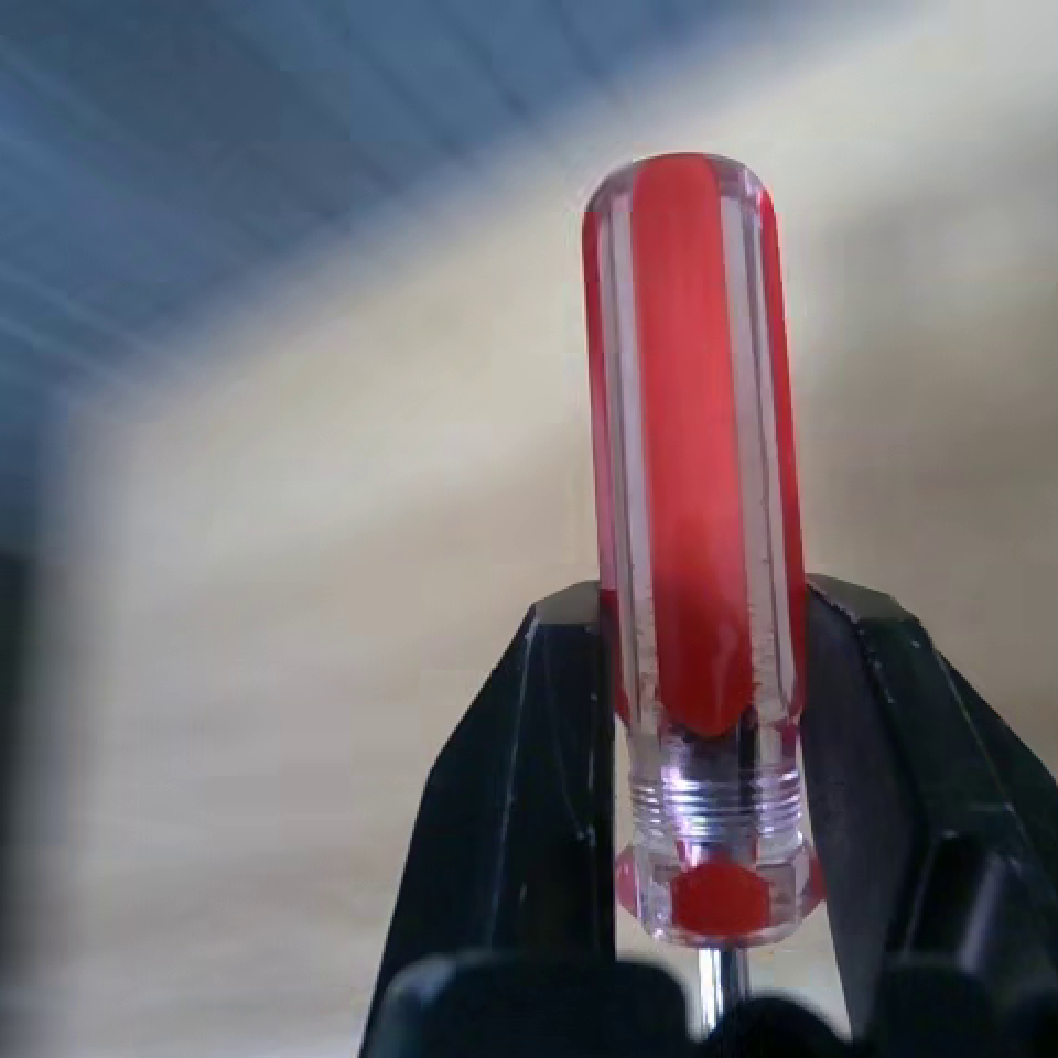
A ruler laid along the slim red-handled screwdriver at (x=691, y=530) would read about 85 mm.
Edge to edge, the slim red-handled screwdriver at (x=691, y=530) spans 22 mm.
In this image, the depth of the slim red-handled screwdriver at (x=691, y=530) is roughly 91 mm.
